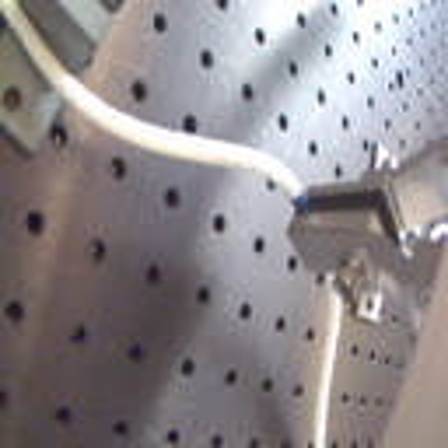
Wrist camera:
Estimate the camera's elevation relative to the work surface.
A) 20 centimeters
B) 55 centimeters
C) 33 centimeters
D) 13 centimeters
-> D
